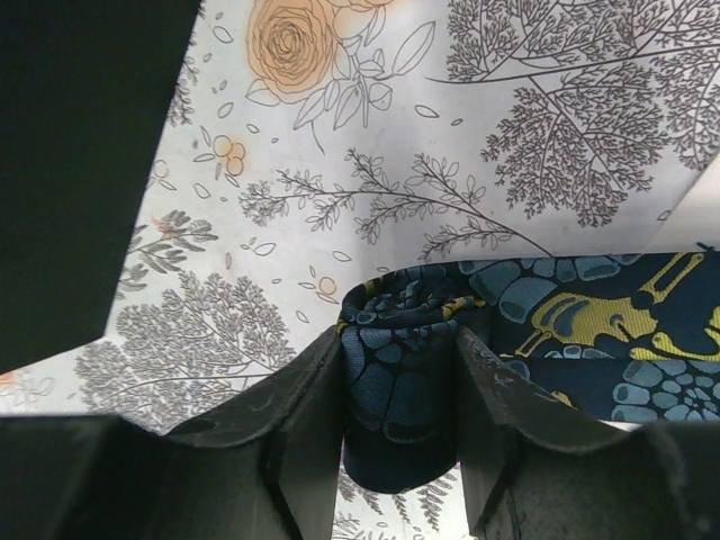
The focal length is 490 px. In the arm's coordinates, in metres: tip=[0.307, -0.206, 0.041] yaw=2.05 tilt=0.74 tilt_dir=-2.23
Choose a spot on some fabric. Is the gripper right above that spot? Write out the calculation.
Fabric: at (714, 334)
Where the gripper would land: (400, 335)
Offset right in the picture: about 0.087 m
Offset up in the picture: about 0.004 m
Picture right, in the arm's axes = (cos(yaw), sin(yaw)) = (cos(2.05), sin(2.05)) = (-0.461, 0.887)
Picture up, in the arm's axes = (-sin(yaw), cos(yaw)) = (-0.887, -0.461)
Move = offset right * picture right + offset up * picture up = 0.087 * (-0.461, 0.887) + 0.004 * (-0.887, -0.461) = (-0.044, 0.075) m
Goal = tip + move = (0.307, -0.206) + (-0.044, 0.075) = (0.263, -0.131) m
Distance to move = sqrt((-0.044)^2 + 0.075^2) = 0.087 m
Lined up (within 0.02 m)? 0.087 >= 0.02, so no
